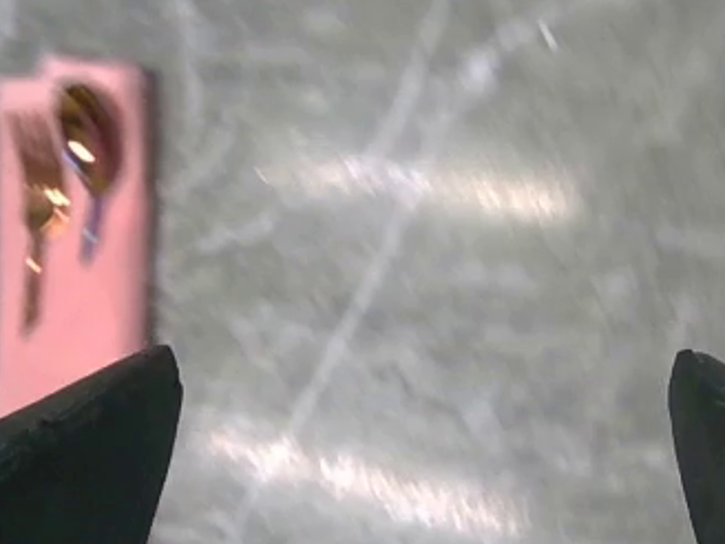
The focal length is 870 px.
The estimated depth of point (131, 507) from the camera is 5.3 inches.
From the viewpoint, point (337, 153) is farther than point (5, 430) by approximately 10.7 inches.
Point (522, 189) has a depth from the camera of 13.6 inches.
